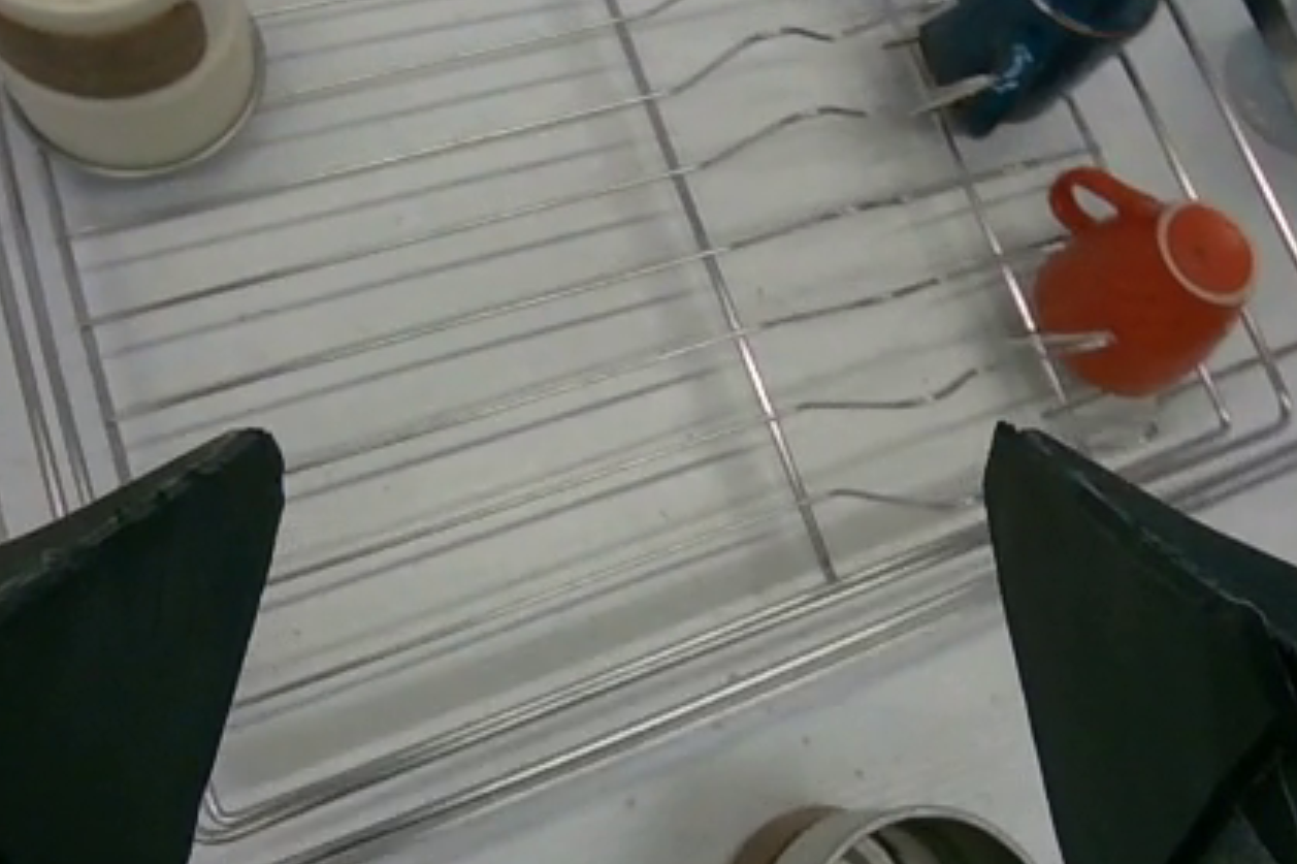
To centre the orange mug seen at (1153, 277) in a zoomed-in view, which direction should the view window pan, left or right?
right
Swinging the camera right or left: which one points it more away from the orange mug seen at (1153, 277)?
left
